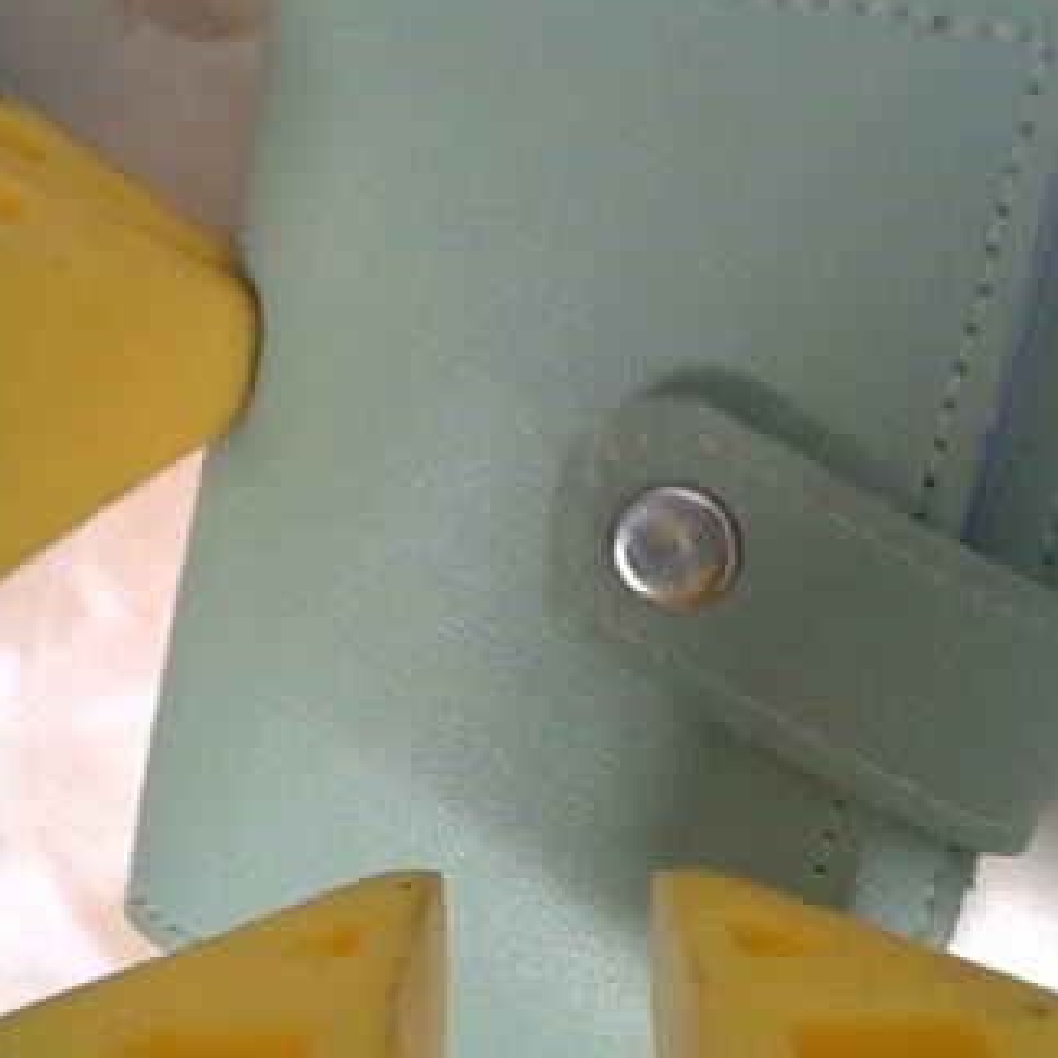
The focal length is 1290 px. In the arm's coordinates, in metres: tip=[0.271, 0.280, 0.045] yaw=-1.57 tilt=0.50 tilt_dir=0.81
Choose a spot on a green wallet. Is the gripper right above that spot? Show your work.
Green wallet: at (713, 285)
Spot straight below the gripper: (629, 836)
Offset right in the image ≈ 0.007 m
Offset up in the image ≈ 0.047 m
Image right, in the arm's axes = (cos(yaw), sin(yaw)) = (cos(-1.57), sin(-1.57)) = (0.001, -1.000)
Image up, in the arm's axes = (-sin(yaw), cos(yaw)) = (1.000, 0.001)
Move = offset right × image right + offset up × image up = 0.007 × (0.001, -1.000) + 0.047 × (1.000, 0.001) = (0.047, -0.007) m
Target = tip + move = (0.271, 0.280) + (0.047, -0.007) = (0.318, 0.273) m
Distance to move = √(0.047² + (-0.007)²) = 0.048 m
Lined up (within 0.02 m)? 0.048 ≥ 0.02, so no
